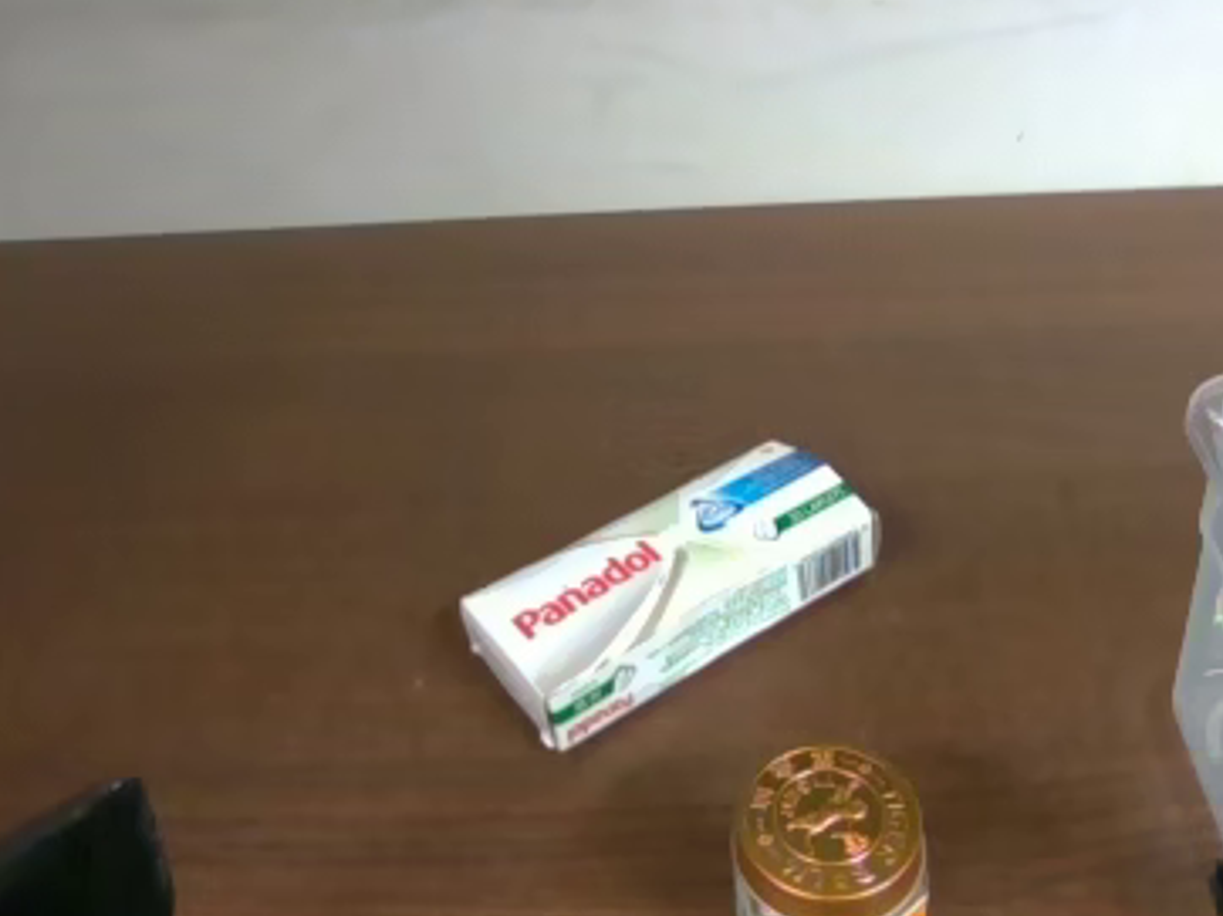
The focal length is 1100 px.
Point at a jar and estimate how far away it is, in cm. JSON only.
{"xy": [826, 826], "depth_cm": 22.4}
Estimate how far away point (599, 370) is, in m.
0.482
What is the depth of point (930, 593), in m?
0.354
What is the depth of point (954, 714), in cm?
31.3
